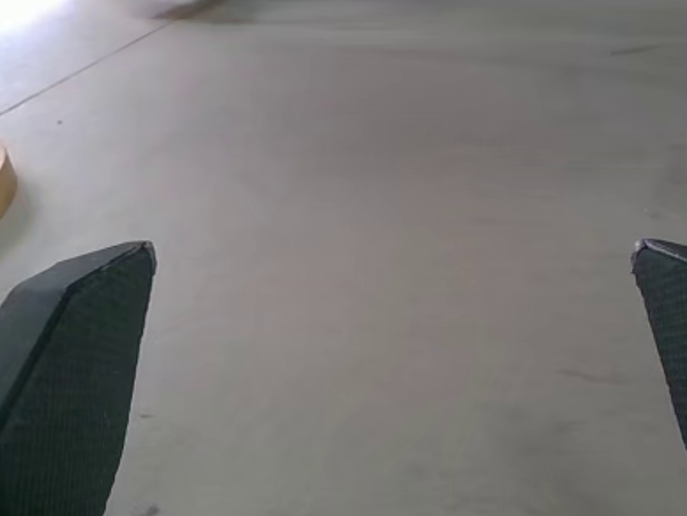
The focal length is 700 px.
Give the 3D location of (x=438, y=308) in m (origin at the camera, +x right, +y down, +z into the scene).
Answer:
(0.026, 0.014, 0.192)

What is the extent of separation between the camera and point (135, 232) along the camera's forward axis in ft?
0.80

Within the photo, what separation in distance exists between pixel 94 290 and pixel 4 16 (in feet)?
1.86

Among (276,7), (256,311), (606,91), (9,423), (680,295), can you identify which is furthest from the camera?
(276,7)

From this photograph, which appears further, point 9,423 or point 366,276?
point 366,276

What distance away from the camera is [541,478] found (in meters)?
0.14

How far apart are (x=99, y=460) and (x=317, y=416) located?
0.288 feet

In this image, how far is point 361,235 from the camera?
0.23 m

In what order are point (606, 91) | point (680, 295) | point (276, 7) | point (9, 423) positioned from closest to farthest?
1. point (9, 423)
2. point (680, 295)
3. point (606, 91)
4. point (276, 7)

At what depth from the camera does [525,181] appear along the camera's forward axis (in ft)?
0.80

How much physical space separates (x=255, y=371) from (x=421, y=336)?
4.4 cm

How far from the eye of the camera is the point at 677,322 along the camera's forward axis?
3.66 inches

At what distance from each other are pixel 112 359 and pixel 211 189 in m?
0.18

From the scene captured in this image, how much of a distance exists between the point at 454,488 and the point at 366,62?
0.26 metres

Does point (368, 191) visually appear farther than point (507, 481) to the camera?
Yes

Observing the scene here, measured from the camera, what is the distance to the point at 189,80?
0.36m

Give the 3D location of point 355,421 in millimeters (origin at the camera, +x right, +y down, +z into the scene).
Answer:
(3, 37, 162)

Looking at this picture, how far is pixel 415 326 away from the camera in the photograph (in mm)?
187

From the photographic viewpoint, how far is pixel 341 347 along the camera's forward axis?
0.18m

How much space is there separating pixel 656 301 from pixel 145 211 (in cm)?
19.5

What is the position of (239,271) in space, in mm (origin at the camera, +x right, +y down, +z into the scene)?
(-32, 4, 215)

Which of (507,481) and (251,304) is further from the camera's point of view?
(251,304)

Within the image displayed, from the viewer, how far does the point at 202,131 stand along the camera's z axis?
0.31m
